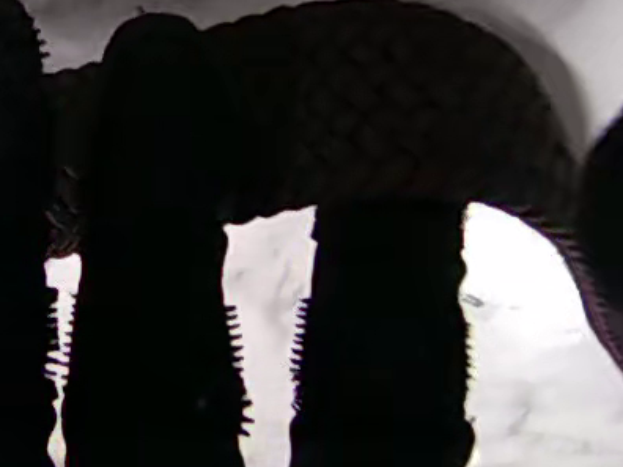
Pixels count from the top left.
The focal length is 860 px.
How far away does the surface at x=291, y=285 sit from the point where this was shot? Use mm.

about 232 millimetres

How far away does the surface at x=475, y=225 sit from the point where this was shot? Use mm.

about 205 millimetres

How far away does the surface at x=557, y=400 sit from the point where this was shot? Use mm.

about 316 millimetres

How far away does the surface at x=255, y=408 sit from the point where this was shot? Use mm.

about 327 millimetres

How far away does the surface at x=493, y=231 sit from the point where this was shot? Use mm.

about 209 millimetres

